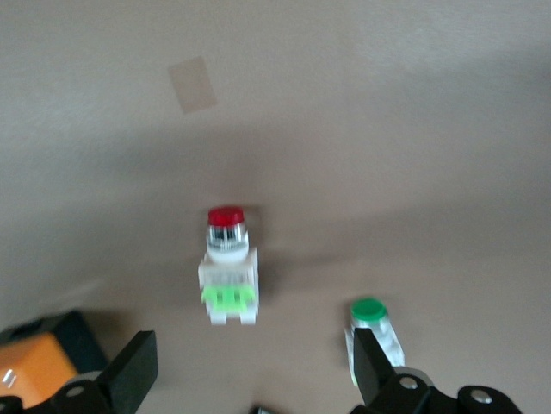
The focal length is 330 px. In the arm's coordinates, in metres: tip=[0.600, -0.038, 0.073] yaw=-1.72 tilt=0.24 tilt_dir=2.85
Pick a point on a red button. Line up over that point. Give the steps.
Red button: pixel (229, 268)
Going straight down, the gripper lands at: (267, 260)
Offset right in the picture: about -0.022 m
Offset up in the picture: about 0.008 m, ignoring height (the point only appears below the landing spot because of the viewpoint)
Picture right, in the arm's axes = (cos(yaw), sin(yaw)) = (cos(-1.72), sin(-1.72)) = (-0.149, -0.989)
Picture up, in the arm's axes = (-sin(yaw), cos(yaw)) = (0.989, -0.149)
Move = offset right * picture right + offset up * picture up = -0.022 * (-0.149, -0.989) + 0.008 * (0.989, -0.149) = (0.011, 0.021) m
Goal = tip + move = (0.600, -0.038) + (0.011, 0.021) = (0.611, -0.017) m
Length of the move = sqrt(0.011^2 + 0.021^2) = 0.024 m
Lined up before the move (within 0.02 m)? 0.024 >= 0.02, so no
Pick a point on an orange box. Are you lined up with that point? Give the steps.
Orange box: pixel (34, 366)
Going straight down, the gripper lands at: (267, 260)
Offset right in the picture: about -0.148 m
Offset up in the picture: about -0.050 m
Picture right, in the arm's axes = (cos(yaw), sin(yaw)) = (cos(-1.72), sin(-1.72)) = (-0.149, -0.989)
Picture up, in the arm's axes = (-sin(yaw), cos(yaw)) = (0.989, -0.149)
Move = offset right * picture right + offset up * picture up = -0.148 * (-0.149, -0.989) + (-0.050) * (0.989, -0.149) = (-0.027, 0.154) m
Goal = tip + move = (0.600, -0.038) + (-0.027, 0.154) = (0.573, 0.116) m
Length of the move = sqrt((-0.027)^2 + 0.154^2) = 0.156 m
Lined up (within 0.02 m)? 0.156 >= 0.02, so no
